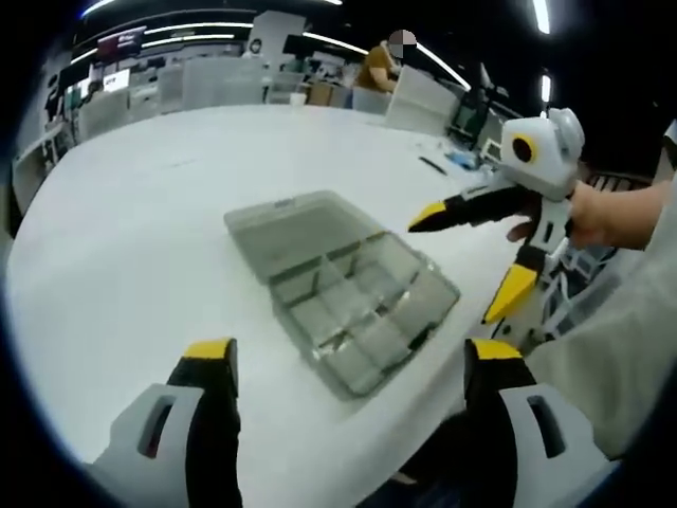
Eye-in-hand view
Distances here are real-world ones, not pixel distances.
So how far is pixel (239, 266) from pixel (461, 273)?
31.6 cm
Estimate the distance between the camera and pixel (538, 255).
11.9 cm
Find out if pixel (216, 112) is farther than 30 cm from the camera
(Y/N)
Y
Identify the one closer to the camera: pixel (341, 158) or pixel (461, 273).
Pixel (461, 273)
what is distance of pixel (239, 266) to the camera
22.8 cm
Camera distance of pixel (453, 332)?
23.7 cm
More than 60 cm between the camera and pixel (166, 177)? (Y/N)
N
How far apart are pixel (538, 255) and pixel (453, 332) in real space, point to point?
15.4 cm
